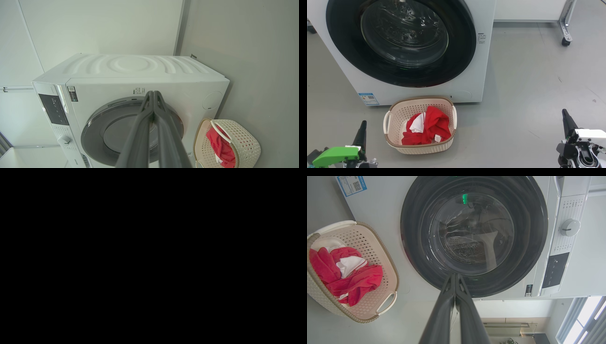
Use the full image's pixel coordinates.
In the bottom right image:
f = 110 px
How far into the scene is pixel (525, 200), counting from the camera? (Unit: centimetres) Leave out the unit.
29.3

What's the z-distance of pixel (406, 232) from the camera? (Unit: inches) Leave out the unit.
14.2

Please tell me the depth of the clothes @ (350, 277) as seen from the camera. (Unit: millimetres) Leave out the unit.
333

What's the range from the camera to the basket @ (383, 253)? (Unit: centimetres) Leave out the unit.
40.7

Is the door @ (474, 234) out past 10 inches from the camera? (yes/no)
yes

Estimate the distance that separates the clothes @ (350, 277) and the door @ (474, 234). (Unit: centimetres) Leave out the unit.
42.4

